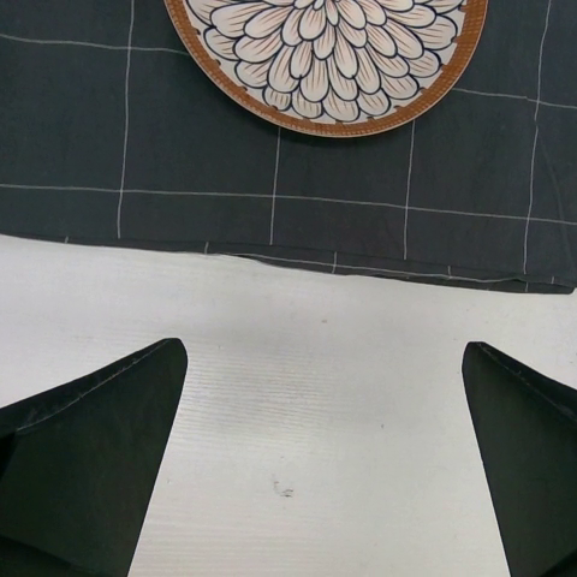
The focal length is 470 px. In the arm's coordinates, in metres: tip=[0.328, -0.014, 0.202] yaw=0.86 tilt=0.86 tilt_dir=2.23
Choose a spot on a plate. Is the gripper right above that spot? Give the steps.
Plate: pixel (320, 66)
Where the gripper would land: (273, 308)
Offset right in the picture: about 0.029 m
Offset up in the picture: about 0.162 m
Picture right, in the arm's axes = (cos(yaw), sin(yaw)) = (cos(0.86), sin(0.86)) = (0.652, 0.758)
Picture up, in the arm's axes = (-sin(yaw), cos(yaw)) = (-0.758, 0.652)
Move = offset right * picture right + offset up * picture up = 0.029 * (0.652, 0.758) + 0.162 * (-0.758, 0.652) = (-0.104, 0.128) m
Goal = tip + move = (0.328, -0.014) + (-0.104, 0.128) = (0.224, 0.114) m
Length of the move = sqrt((-0.104)^2 + 0.128^2) = 0.165 m
Lined up (within 0.02 m)? 0.165 >= 0.02, so no
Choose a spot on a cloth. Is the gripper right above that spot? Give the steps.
Cloth: pixel (101, 141)
Where the gripper would land: (273, 308)
Offset right in the picture: about -0.108 m
Offset up in the picture: about 0.106 m
Picture right, in the arm's axes = (cos(yaw), sin(yaw)) = (cos(0.86), sin(0.86)) = (0.652, 0.758)
Picture up, in the arm's axes = (-sin(yaw), cos(yaw)) = (-0.758, 0.652)
Move = offset right * picture right + offset up * picture up = -0.108 * (0.652, 0.758) + 0.106 * (-0.758, 0.652) = (-0.151, -0.013) m
Goal = tip + move = (0.328, -0.014) + (-0.151, -0.013) = (0.177, -0.027) m
Length of the move = sqrt((-0.151)^2 + (-0.013)^2) = 0.152 m
Lined up (within 0.02 m)? 0.152 >= 0.02, so no
